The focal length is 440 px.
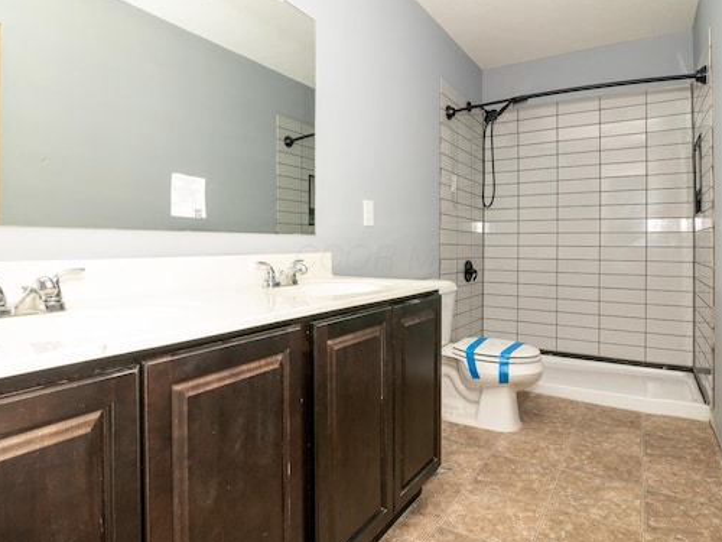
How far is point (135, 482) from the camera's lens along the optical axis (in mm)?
718

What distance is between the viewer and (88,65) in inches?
44.4

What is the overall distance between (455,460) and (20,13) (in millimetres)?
2074

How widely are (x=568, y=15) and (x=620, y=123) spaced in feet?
2.83

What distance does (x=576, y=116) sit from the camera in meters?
3.08

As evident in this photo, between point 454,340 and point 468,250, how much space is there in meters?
0.69

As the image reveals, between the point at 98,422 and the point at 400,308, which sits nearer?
the point at 98,422

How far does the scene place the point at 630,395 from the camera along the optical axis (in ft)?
8.01

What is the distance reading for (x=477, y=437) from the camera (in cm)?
217

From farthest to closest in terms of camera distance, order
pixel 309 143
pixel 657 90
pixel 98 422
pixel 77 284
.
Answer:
pixel 657 90 > pixel 309 143 > pixel 77 284 > pixel 98 422

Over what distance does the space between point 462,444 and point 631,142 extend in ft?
7.73

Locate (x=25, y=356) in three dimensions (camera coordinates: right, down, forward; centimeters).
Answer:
(-43, 11, 59)

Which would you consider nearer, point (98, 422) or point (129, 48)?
point (98, 422)

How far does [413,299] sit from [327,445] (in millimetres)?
557

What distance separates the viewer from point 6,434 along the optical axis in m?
0.59

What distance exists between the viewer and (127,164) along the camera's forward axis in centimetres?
123

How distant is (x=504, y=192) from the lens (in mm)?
3390

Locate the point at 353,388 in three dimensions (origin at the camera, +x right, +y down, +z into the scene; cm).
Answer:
(-2, 31, 118)

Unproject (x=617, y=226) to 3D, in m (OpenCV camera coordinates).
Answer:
(1.81, -0.32, 2.99)

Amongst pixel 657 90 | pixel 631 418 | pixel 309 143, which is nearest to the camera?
pixel 309 143

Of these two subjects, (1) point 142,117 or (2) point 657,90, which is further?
(2) point 657,90

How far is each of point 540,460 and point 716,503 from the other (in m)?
0.62

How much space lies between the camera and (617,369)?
287 centimetres
